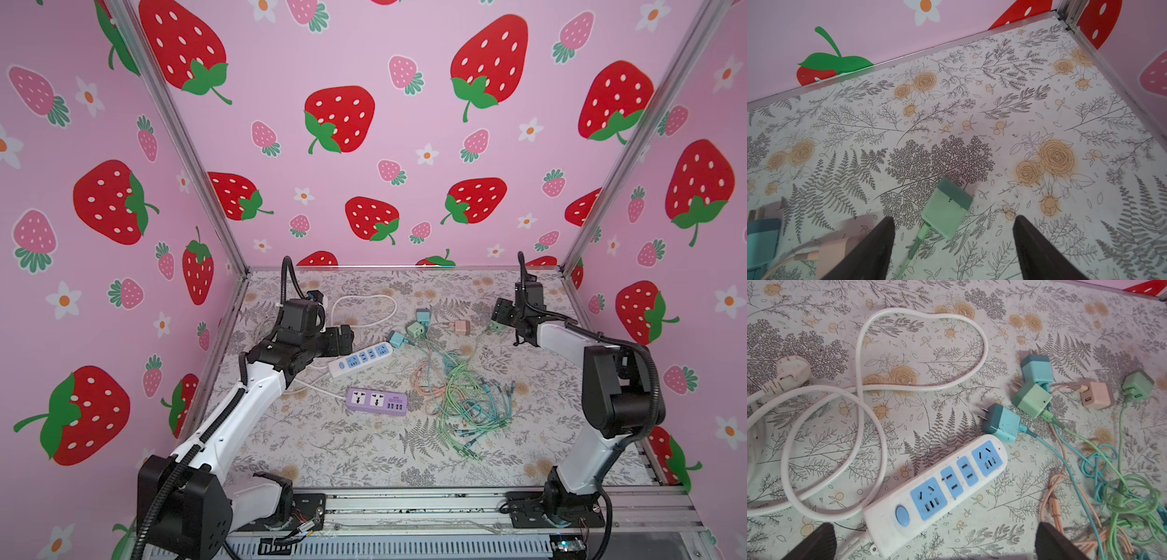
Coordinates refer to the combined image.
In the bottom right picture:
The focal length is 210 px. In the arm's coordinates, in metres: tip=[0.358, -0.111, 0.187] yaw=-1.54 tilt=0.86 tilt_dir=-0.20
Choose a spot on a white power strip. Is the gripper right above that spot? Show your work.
White power strip: at (934, 496)
Spot straight below the gripper: (904, 510)
Gap right in the image ≈ 0.034 m
Gap up in the image ≈ 0.013 m
Image right, in the arm's axes = (cos(yaw), sin(yaw)) = (cos(-1.54), sin(-1.54)) = (0.031, -1.000)
Image up, in the arm's axes = (-sin(yaw), cos(yaw)) = (1.000, 0.031)
Move = gap right × image right + gap up × image up = 0.034 × (0.031, -1.000) + 0.013 × (1.000, 0.031) = (0.014, -0.034) m
Target = tip + move = (0.358, -0.111) + (0.014, -0.034) = (0.372, -0.145) m
Length of the move = √(0.014² + (-0.034)²) = 0.037 m
Lined up (within 0.02 m)? 0.037 ≥ 0.02, so no
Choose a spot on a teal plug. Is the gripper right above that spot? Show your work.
Teal plug: at (1002, 423)
Spot straight below the gripper: (904, 510)
Gap right in the image ≈ 0.130 m
Gap up in the image ≈ 0.102 m
Image right, in the arm's axes = (cos(yaw), sin(yaw)) = (cos(-1.54), sin(-1.54)) = (0.031, -1.000)
Image up, in the arm's axes = (-sin(yaw), cos(yaw)) = (1.000, 0.031)
Move = gap right × image right + gap up × image up = 0.130 × (0.031, -1.000) + 0.102 × (1.000, 0.031) = (0.106, -0.127) m
Target = tip + move = (0.358, -0.111) + (0.106, -0.127) = (0.464, -0.238) m
Length of the move = √(0.106² + (-0.127)²) = 0.165 m
Lined up (within 0.02 m)? 0.165 ≥ 0.02, so no
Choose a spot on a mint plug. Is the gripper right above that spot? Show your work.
Mint plug: at (1033, 399)
Spot straight below the gripper: (904, 510)
Gap right in the image ≈ 0.182 m
Gap up in the image ≈ 0.139 m
Image right, in the arm's axes = (cos(yaw), sin(yaw)) = (cos(-1.54), sin(-1.54)) = (0.031, -1.000)
Image up, in the arm's axes = (-sin(yaw), cos(yaw)) = (1.000, 0.031)
Move = gap right × image right + gap up × image up = 0.182 × (0.031, -1.000) + 0.139 × (1.000, 0.031) = (0.145, -0.178) m
Target = tip + move = (0.358, -0.111) + (0.145, -0.178) = (0.503, -0.289) m
Length of the move = √(0.145² + (-0.178)²) = 0.230 m
Lined up (within 0.02 m)? 0.230 ≥ 0.02, so no
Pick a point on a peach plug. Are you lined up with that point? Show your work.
Peach plug: at (1097, 393)
Spot straight below the gripper: (904, 510)
Gap right in the image ≈ 0.314 m
Gap up in the image ≈ 0.165 m
Image right, in the arm's axes = (cos(yaw), sin(yaw)) = (cos(-1.54), sin(-1.54)) = (0.031, -1.000)
Image up, in the arm's axes = (-sin(yaw), cos(yaw)) = (1.000, 0.031)
Move = gap right × image right + gap up × image up = 0.314 × (0.031, -1.000) + 0.165 × (1.000, 0.031) = (0.175, -0.309) m
Target = tip + move = (0.358, -0.111) + (0.175, -0.309) = (0.533, -0.420) m
Length of the move = √(0.175² + (-0.309)²) = 0.355 m
Lined up (within 0.02 m)? 0.355 ≥ 0.02, so no
